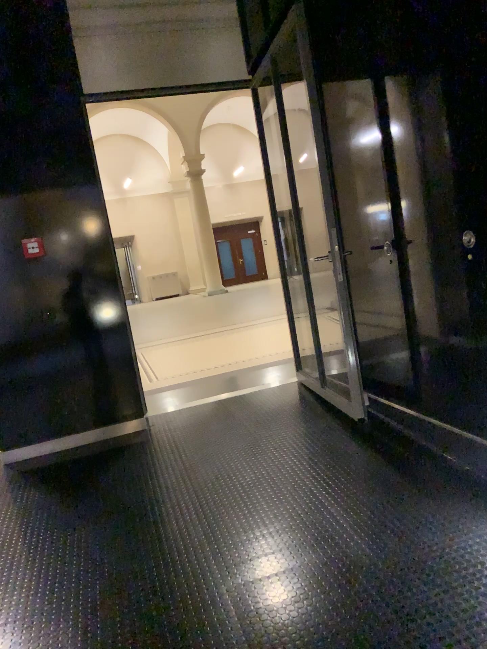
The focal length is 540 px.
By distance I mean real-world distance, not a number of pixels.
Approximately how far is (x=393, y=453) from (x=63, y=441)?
2.26 meters

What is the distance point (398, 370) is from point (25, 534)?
2267 mm

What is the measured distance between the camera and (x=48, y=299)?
3.83 metres

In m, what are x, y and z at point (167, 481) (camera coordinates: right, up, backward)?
(-0.43, -0.94, -3.09)

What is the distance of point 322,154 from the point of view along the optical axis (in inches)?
125

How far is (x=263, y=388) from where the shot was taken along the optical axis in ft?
15.3

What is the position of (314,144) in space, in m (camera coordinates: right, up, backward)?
(0.43, 1.02, -3.19)

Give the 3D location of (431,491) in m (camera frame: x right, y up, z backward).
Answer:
(0.91, -0.84, -2.60)

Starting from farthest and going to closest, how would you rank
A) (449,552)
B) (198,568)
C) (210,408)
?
(210,408)
(198,568)
(449,552)

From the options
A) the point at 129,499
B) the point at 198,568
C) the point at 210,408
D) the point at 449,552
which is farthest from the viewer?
the point at 210,408

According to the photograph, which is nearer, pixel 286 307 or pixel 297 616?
pixel 297 616

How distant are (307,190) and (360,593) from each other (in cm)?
300

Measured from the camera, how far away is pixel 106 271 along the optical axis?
3932 mm

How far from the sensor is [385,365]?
3.33 metres

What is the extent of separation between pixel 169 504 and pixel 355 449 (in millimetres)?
1120

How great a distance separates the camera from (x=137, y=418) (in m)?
3.99

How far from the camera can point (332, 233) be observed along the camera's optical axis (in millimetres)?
3260

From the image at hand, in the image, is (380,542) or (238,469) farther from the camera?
(238,469)

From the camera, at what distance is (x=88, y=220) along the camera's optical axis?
12.6 feet

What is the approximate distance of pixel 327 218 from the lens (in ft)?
10.7

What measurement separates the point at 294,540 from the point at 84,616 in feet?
2.98

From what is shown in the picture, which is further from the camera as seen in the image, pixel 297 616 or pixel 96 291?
pixel 96 291

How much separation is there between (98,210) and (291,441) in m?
2.11
